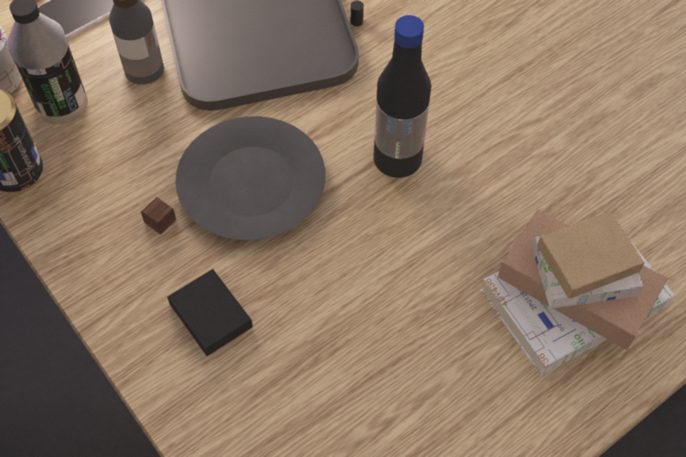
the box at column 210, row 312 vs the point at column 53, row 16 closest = box at column 210, row 312
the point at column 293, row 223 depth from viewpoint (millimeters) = 1099
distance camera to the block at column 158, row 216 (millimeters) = 1090
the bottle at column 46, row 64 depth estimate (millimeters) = 1100
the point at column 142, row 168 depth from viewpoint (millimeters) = 1157
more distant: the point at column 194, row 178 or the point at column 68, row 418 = point at column 68, row 418
